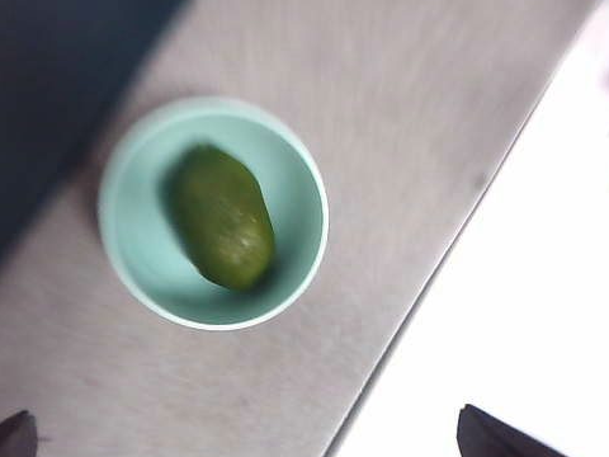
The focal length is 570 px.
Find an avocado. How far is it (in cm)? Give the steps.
Position in the image: (221, 220)
Endpoints: (197, 147), (244, 289)
Size in pixels = sqrt((244 - 197)^2 + (289 - 147)^2) = 150 px
Real size ≈ 8.6 cm
Depth = focal length * real size / size in pixels = 570 * 8.6 / 150 = 32.7 cm
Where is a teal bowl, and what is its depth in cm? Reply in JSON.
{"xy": [151, 262], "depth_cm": 34.1}
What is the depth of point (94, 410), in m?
0.353
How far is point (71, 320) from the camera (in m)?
0.354
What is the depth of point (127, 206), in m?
0.326
